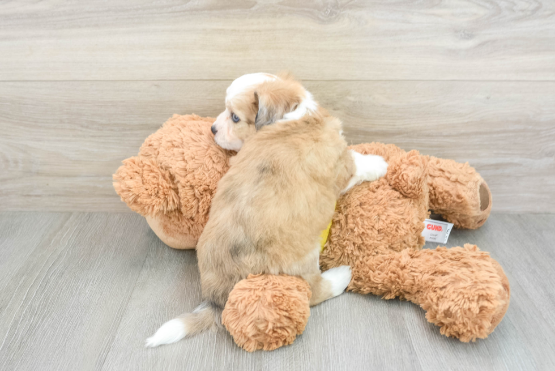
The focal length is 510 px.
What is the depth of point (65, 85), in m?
0.645
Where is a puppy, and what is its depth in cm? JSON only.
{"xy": [273, 196], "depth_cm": 49.2}
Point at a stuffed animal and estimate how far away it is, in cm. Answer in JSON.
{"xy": [351, 234], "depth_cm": 56.4}
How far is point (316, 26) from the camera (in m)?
0.595
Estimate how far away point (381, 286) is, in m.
0.547
